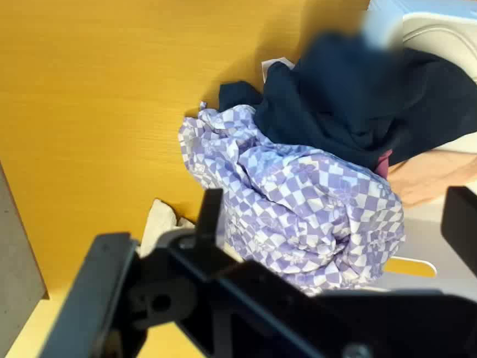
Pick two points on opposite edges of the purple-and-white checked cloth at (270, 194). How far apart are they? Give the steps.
Physical size: about 34.4 cm
Opposite edges: (181, 147), (388, 257)
Size in pixels = sqrt((388 - 181)^2 + (257 - 147)^2) = 234 px
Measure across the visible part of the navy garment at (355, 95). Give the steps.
Physical size: about 12.2 cm
Opposite edges: (340, 157), (368, 47)
Size in pixels = sqrt((368 - 340)^2 + (157 - 47)^2) = 114 px
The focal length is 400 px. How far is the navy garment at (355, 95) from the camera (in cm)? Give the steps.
Depth = focal length * physical size / size in pixels = 400 * 12.2 / 114 = 42.8 cm
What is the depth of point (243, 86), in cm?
56.9
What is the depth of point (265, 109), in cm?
50.0
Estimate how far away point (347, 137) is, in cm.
44.2
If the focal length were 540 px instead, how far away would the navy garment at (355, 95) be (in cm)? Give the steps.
Depth = focal length * physical size / size in pixels = 540 * 12.2 / 114 = 57.8 cm
